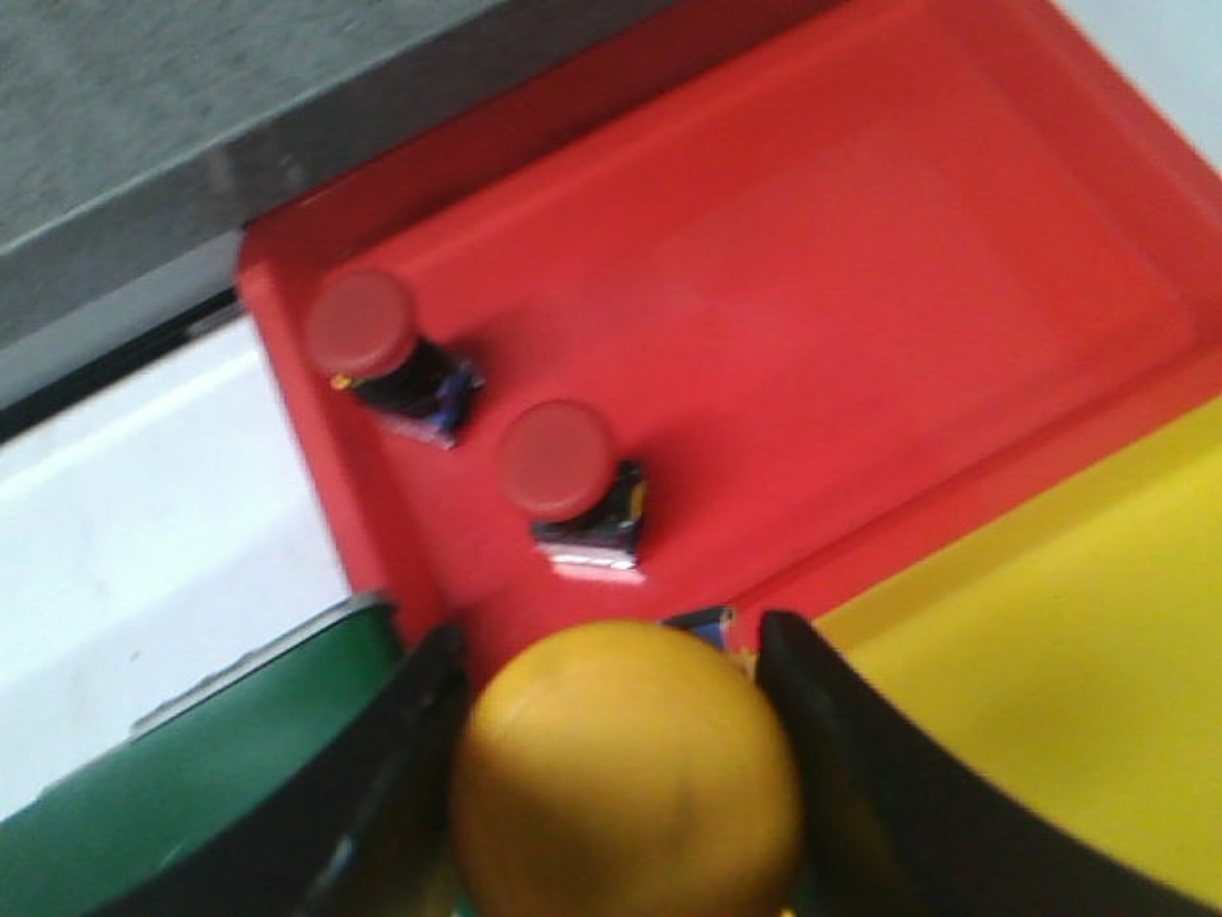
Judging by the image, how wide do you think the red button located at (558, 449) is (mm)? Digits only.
34
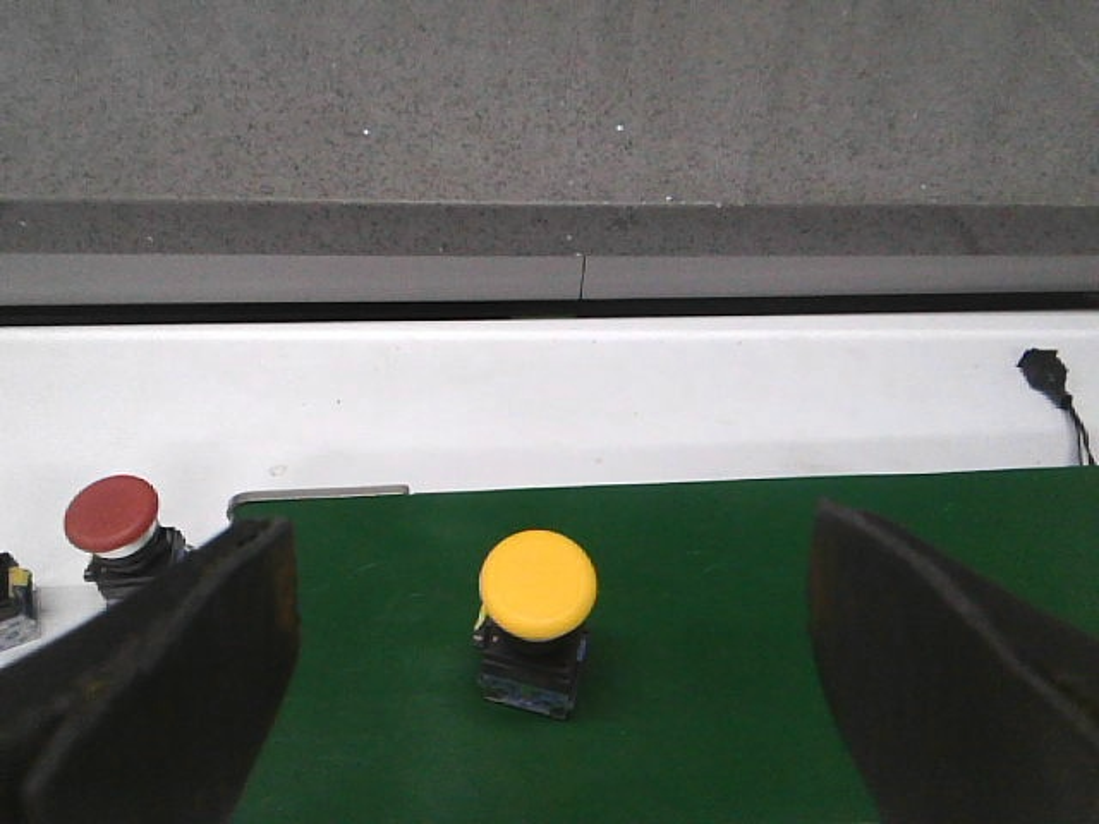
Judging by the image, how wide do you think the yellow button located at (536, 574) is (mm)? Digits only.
37
